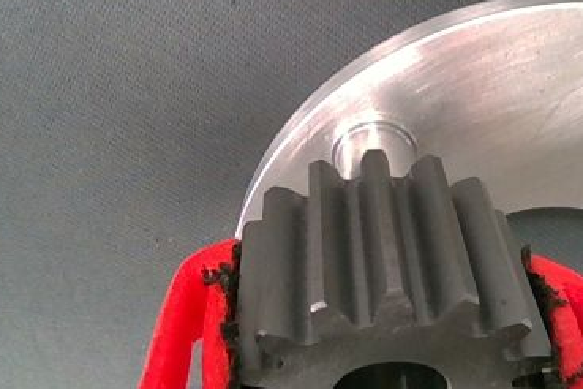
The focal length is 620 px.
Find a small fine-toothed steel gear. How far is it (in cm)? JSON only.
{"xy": [391, 326], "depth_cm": 7.3}
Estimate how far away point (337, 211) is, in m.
0.084
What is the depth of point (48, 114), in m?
0.131
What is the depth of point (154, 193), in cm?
14.0
